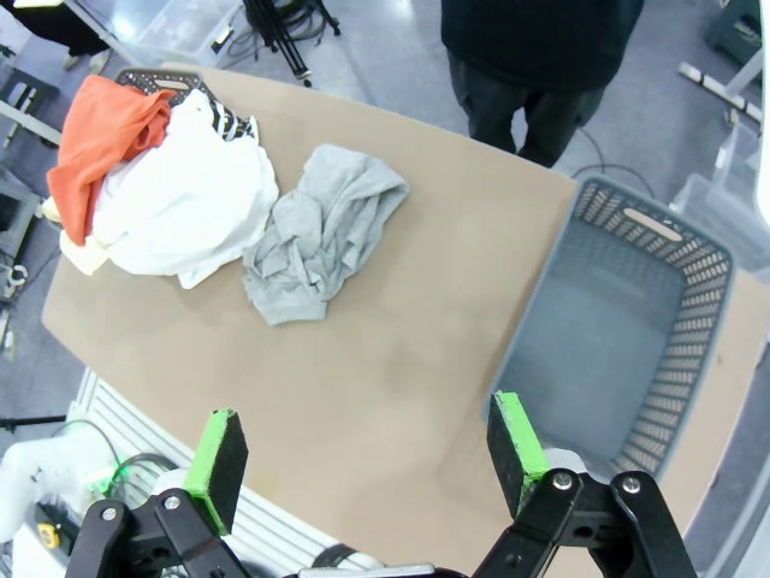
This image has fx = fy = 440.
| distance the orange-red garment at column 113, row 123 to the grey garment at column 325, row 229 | 34 centimeters |
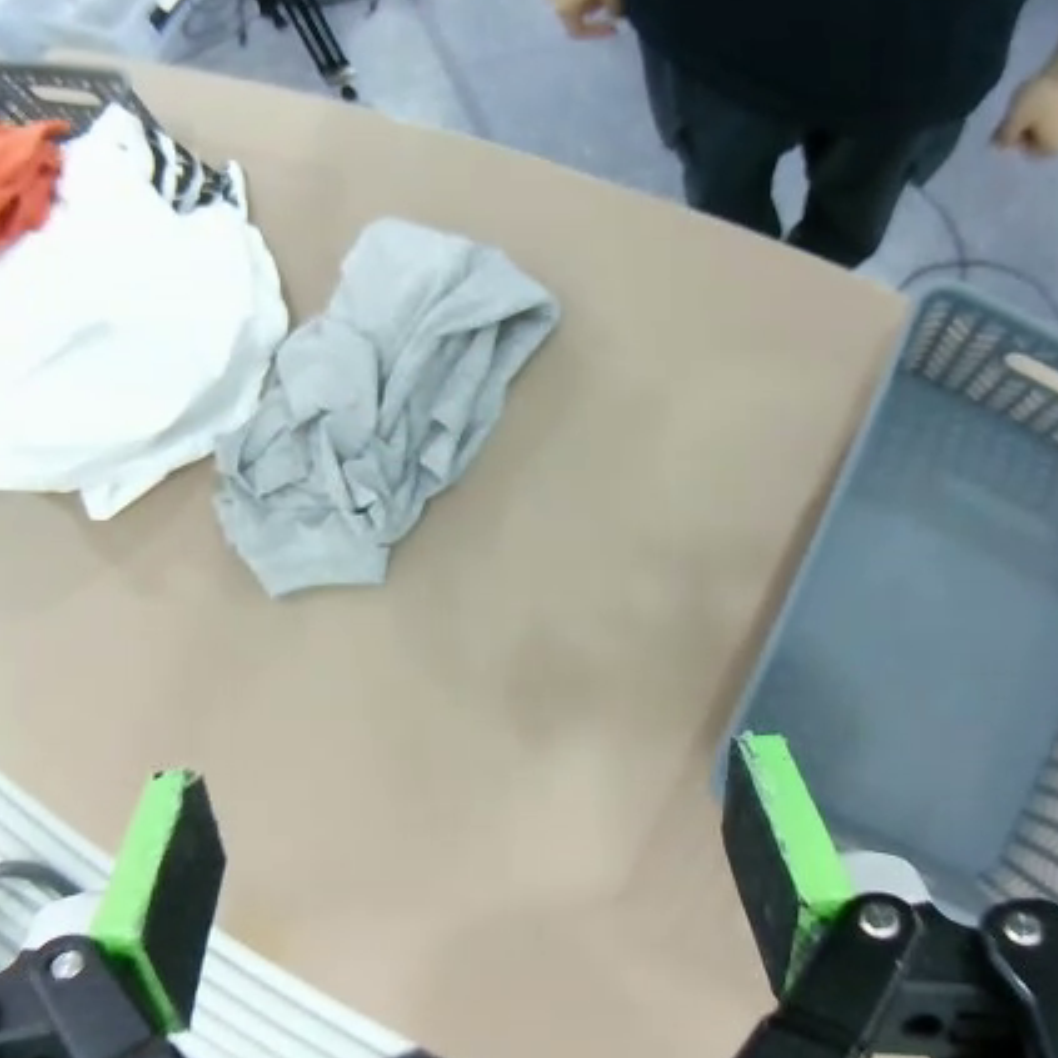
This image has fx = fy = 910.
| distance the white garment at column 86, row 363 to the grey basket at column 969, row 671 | 59 centimeters |
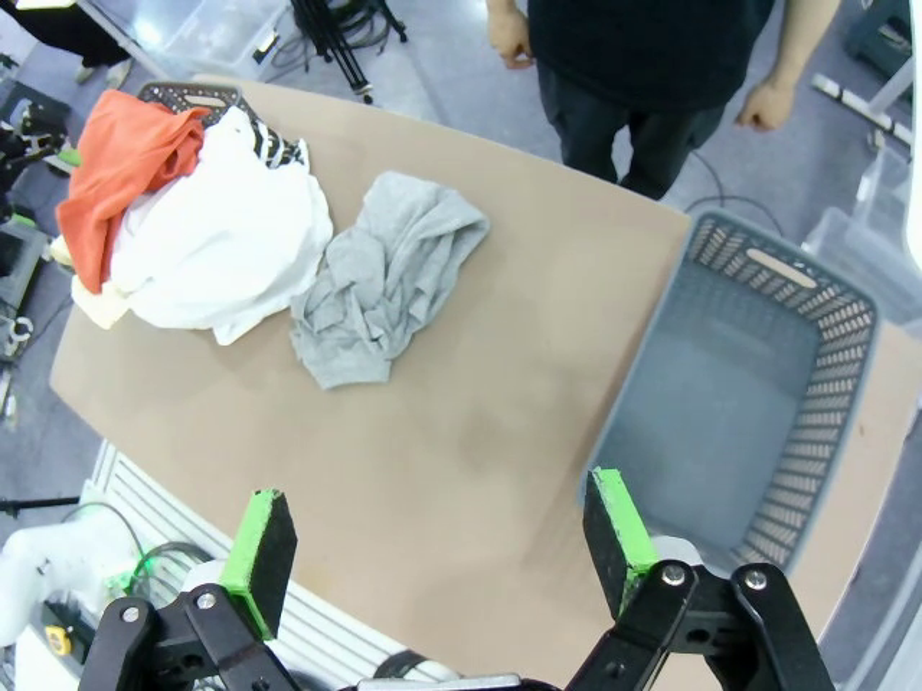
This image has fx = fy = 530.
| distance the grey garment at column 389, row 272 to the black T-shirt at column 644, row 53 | 44 centimeters |
